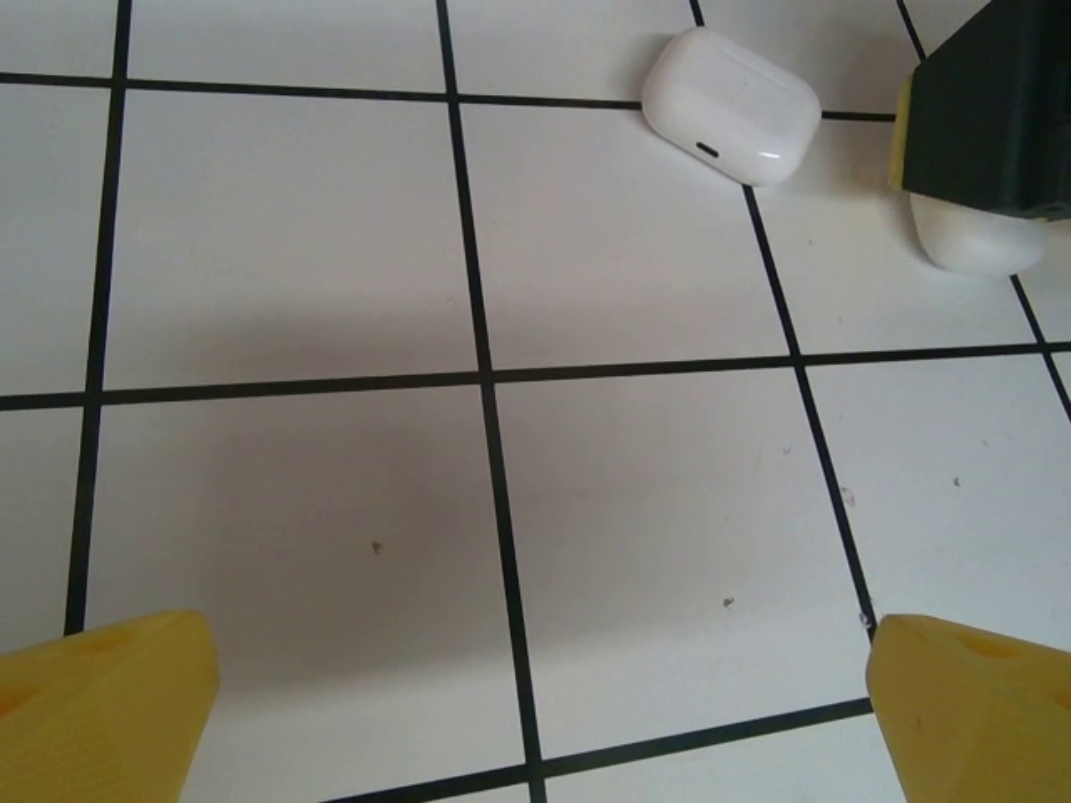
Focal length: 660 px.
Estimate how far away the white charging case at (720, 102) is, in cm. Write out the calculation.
Actual size ≈ 5.8 cm
Opposite edges: (654, 66), (805, 149)
Size in pixels = √((805 - 654)² + (149 - 66)²) = 172 px
Distance from the camera = focal length · actual size / size in pixels = 660 · 5.8 / 172 = 22.3 cm
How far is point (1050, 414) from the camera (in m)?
0.222
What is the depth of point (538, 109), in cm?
22.3
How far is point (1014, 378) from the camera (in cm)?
22.4
